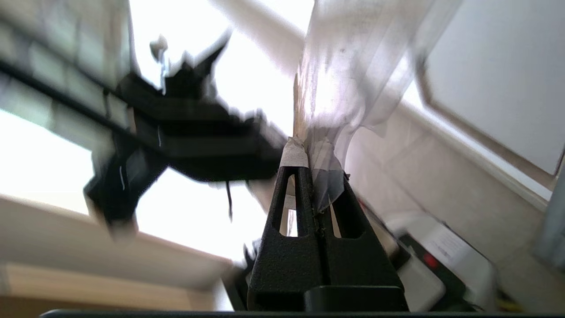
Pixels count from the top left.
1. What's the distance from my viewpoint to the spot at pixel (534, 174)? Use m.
~0.925 metres
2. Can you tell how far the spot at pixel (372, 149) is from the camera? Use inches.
~60.5 inches
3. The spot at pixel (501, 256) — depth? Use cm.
~102.5 centimetres
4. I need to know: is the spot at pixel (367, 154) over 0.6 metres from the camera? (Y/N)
Y
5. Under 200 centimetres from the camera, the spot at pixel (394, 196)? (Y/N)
Y
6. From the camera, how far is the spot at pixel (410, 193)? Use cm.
~131.7 centimetres
